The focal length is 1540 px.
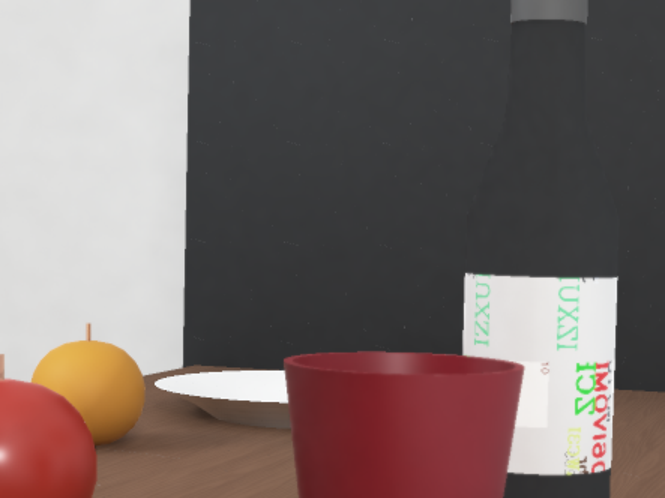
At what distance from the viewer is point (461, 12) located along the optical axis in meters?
1.30

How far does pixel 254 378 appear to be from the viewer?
44.24 inches

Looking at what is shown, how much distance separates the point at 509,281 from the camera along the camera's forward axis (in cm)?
58.4

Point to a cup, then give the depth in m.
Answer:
(400, 491), 0.470 m

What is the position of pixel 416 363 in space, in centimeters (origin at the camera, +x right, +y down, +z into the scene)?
(3.0, 4.0, 54.0)

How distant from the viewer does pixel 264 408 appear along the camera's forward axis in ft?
3.15

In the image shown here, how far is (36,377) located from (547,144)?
39.7 centimetres

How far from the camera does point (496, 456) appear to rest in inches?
19.02

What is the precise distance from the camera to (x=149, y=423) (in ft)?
3.26

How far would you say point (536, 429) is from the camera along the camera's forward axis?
581 mm

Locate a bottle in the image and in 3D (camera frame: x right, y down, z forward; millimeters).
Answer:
(548, 290), at (82, 16, 580)

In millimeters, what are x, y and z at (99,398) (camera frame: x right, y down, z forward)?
(-130, 84, 862)

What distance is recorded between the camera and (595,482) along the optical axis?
590 millimetres

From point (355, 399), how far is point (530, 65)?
18.6cm
